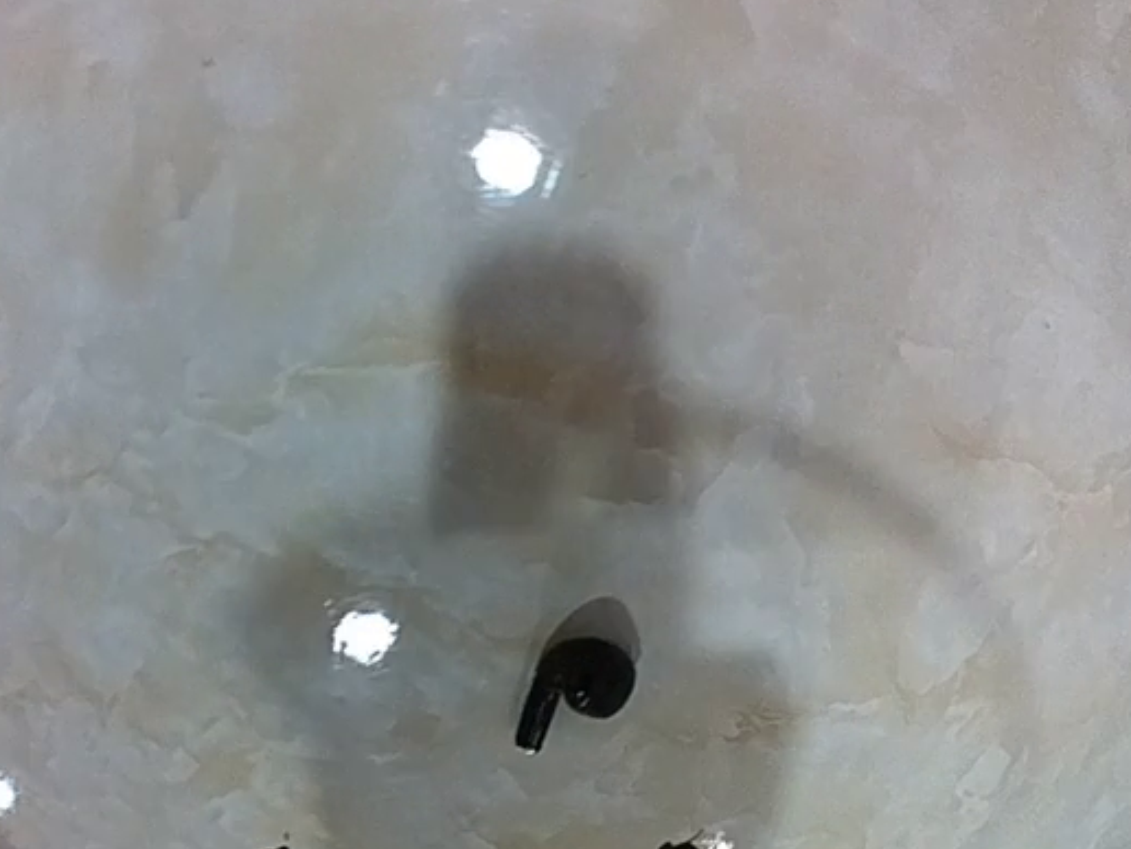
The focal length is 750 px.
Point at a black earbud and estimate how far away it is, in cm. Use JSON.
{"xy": [586, 670], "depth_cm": 14.5}
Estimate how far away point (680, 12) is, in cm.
10.9
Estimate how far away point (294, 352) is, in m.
0.134
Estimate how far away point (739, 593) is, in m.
0.142
